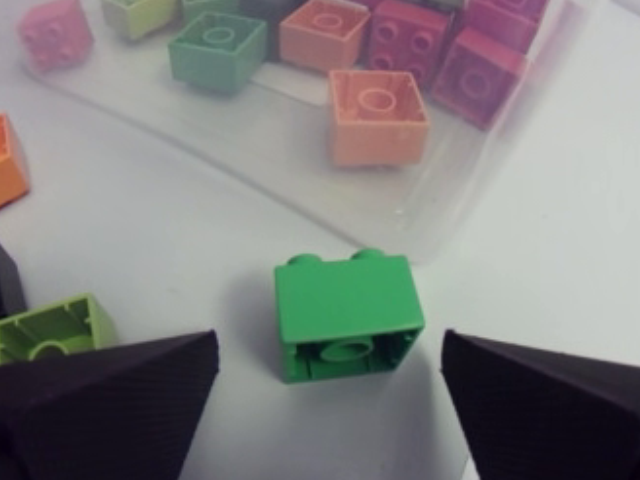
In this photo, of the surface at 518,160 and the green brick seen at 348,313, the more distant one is the surface at 518,160.
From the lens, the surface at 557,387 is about 2 in away.
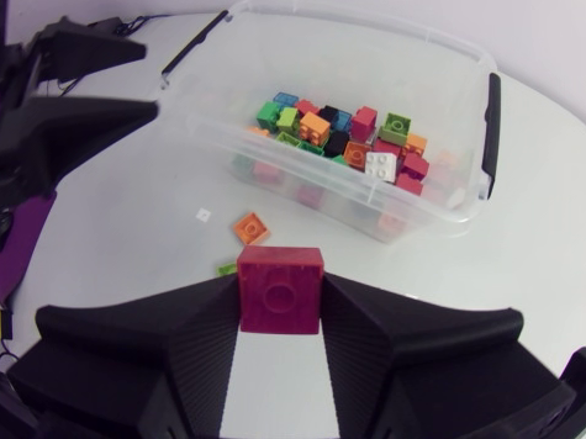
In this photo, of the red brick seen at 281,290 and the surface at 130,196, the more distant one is the surface at 130,196.
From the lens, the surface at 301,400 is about 11 in away.
